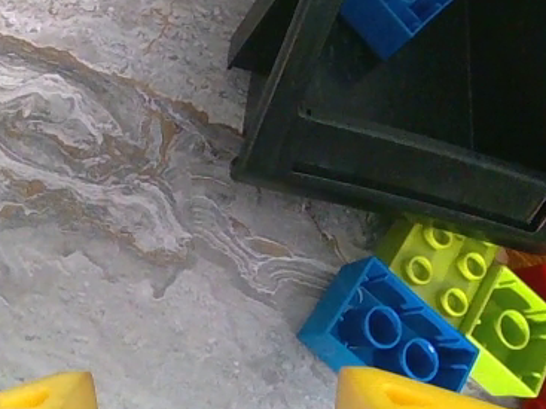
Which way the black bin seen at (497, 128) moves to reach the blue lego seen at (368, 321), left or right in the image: left.
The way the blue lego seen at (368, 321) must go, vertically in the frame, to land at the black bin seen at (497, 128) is up.
